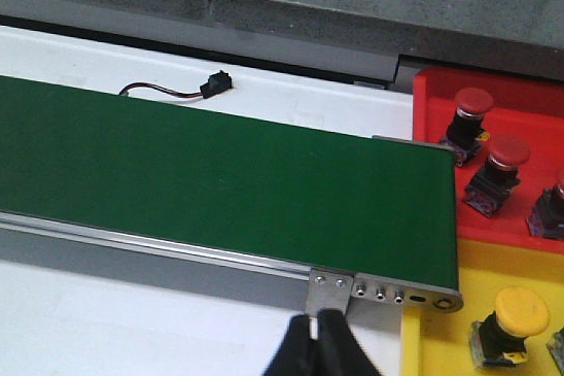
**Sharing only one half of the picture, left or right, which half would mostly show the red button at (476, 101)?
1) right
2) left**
1

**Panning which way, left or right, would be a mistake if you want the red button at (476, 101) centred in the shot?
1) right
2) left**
2

